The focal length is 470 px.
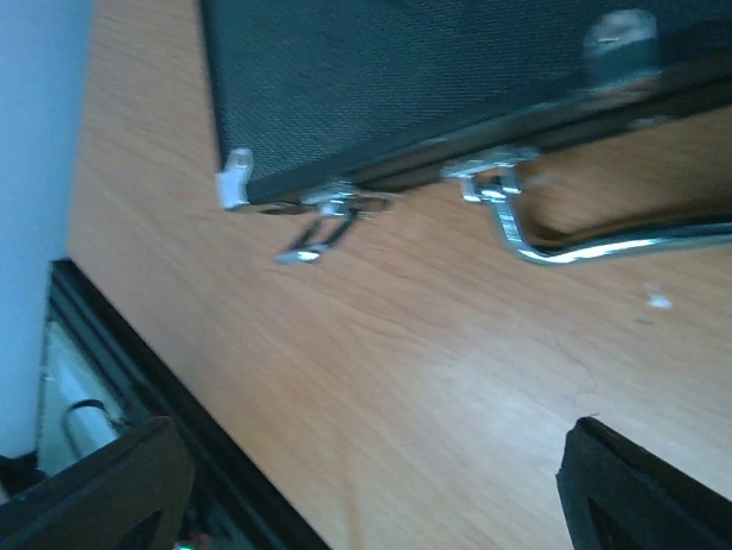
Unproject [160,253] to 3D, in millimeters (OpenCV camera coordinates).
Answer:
(-154, -16, 348)

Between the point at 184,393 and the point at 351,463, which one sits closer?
the point at 351,463

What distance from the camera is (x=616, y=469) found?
2.81 inches

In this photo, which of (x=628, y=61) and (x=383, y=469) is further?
(x=383, y=469)

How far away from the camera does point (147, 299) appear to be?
366 mm

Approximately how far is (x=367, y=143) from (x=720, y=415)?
139mm

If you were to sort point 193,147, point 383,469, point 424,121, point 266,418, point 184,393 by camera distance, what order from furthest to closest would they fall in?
point 184,393 → point 193,147 → point 266,418 → point 383,469 → point 424,121

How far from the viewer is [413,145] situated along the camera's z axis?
5.21 inches

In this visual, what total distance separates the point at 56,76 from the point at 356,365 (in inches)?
15.89

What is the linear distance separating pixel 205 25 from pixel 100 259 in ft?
0.98

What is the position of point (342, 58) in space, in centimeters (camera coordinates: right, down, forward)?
(-0.7, -6.8, 14.7)

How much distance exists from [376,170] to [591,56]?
0.07 metres

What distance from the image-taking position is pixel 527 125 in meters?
0.12

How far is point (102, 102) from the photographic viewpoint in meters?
0.39

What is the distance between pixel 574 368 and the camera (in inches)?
6.68

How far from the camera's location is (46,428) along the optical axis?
55.6cm

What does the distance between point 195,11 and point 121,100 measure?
11.4 centimetres

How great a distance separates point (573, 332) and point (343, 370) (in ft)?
0.39

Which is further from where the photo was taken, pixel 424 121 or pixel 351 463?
pixel 351 463

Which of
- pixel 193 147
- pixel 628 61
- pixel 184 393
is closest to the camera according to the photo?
pixel 628 61

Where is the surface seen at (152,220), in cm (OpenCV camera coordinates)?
(-16.2, -4.1, 35.1)

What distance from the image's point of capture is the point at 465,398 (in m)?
0.20

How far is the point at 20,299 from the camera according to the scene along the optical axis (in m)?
0.49
